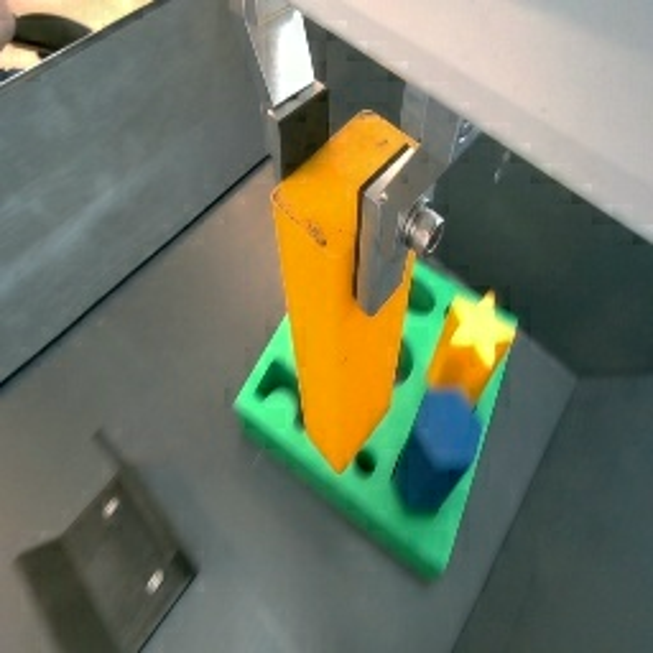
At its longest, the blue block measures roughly 95 mm.
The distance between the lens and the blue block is 285 mm.
